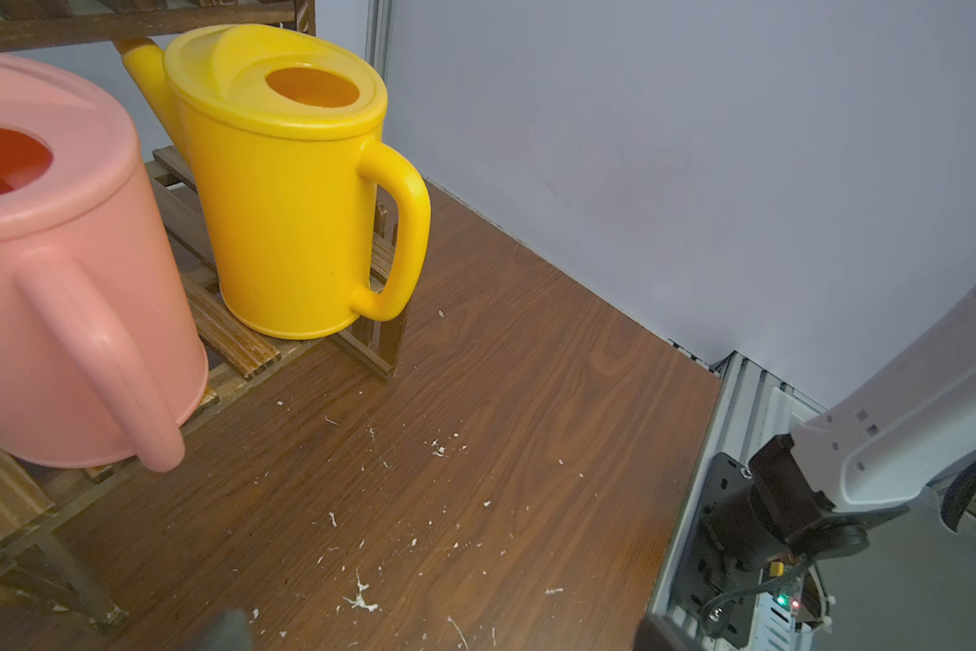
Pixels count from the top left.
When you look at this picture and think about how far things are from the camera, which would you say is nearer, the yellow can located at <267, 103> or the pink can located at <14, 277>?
The pink can is in front.
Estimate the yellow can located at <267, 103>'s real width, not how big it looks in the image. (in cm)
Approximately 9.9cm.
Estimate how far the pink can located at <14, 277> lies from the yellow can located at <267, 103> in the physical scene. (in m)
About 0.114m.
